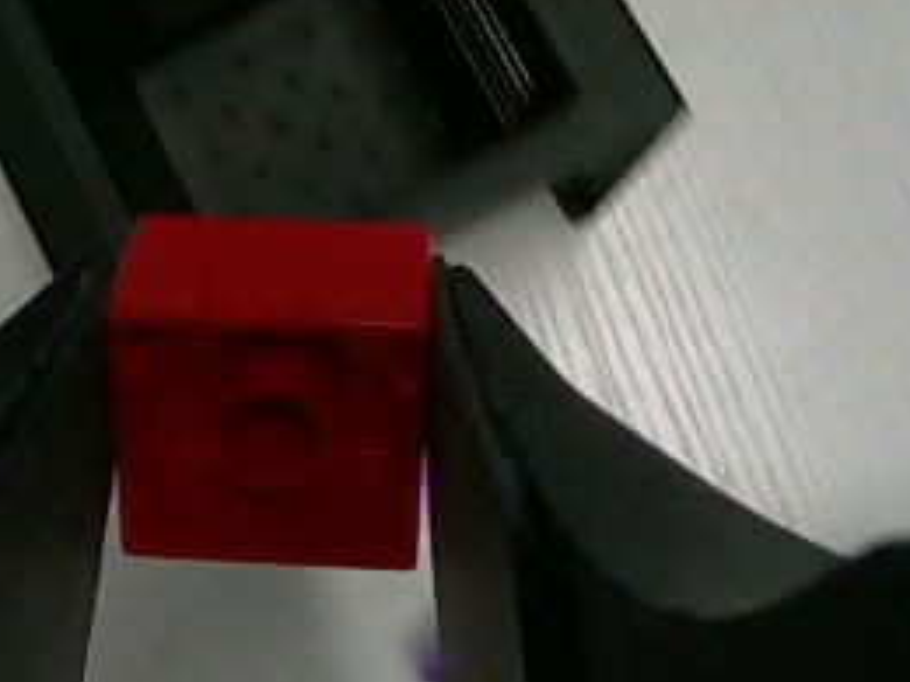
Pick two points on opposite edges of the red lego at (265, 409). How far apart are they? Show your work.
True span ≈ 3.7 cm
Edge pixels: (260, 562), (273, 219)
Apparent span = √((273 - 260)² + (562 - 219)²) = 343 px
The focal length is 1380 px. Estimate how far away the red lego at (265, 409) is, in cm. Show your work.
Depth = focal length · true span / apparent span = 1380 · 3.7 / 343 = 14.9 cm
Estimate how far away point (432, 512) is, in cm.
13.2
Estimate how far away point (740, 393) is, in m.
0.34
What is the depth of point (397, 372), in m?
0.14
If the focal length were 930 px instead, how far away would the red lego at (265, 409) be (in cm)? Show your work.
Depth = focal length · true span / apparent span = 930 · 3.7 / 343 = 10.0 cm
